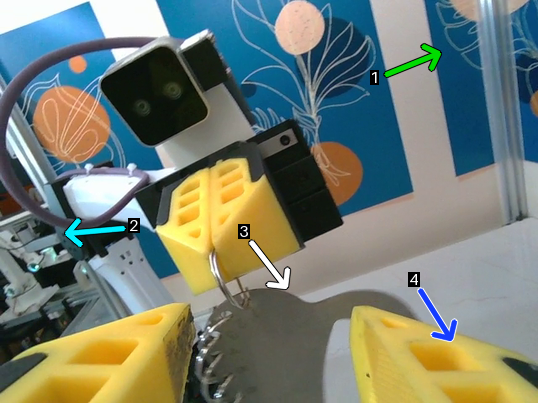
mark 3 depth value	85 cm
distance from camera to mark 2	45 cm
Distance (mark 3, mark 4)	80 cm
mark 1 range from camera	71 cm
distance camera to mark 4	7 cm
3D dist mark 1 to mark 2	79 cm
